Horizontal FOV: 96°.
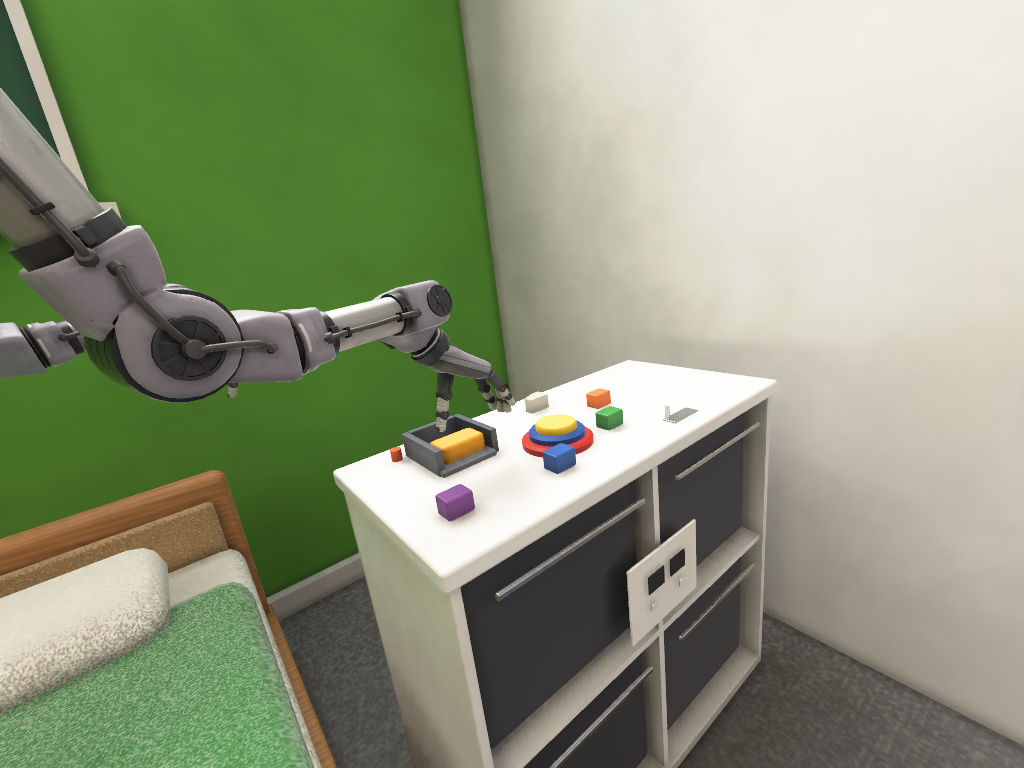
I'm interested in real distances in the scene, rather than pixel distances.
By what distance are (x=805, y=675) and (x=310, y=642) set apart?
5.097 ft

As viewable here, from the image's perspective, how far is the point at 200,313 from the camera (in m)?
0.377

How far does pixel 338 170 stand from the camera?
5.407 feet

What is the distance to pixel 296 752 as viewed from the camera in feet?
2.101

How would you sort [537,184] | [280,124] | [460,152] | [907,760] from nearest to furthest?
[907,760]
[280,124]
[537,184]
[460,152]

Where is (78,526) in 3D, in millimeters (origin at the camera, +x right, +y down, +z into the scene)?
(-1071, 352, 1133)

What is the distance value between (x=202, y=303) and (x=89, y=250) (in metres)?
0.076

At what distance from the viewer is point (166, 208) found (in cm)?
137.1

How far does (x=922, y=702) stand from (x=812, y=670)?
0.234 m

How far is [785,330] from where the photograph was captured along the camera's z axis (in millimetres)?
1204

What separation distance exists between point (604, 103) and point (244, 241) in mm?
1241

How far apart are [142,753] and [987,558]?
5.278ft

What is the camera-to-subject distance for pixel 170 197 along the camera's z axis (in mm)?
1373

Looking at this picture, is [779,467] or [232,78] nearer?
[779,467]

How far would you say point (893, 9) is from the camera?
0.892m

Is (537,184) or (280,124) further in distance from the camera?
(537,184)

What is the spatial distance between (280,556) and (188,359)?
1.628 m

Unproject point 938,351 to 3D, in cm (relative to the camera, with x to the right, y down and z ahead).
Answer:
(90.8, -6.9, 97.6)

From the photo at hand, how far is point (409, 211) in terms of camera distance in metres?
1.833

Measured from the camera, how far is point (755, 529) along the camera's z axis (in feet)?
3.962

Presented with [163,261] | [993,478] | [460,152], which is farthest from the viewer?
[460,152]

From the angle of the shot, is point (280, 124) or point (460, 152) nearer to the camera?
point (280, 124)

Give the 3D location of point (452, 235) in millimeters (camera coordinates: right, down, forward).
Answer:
(-255, -636, 1965)
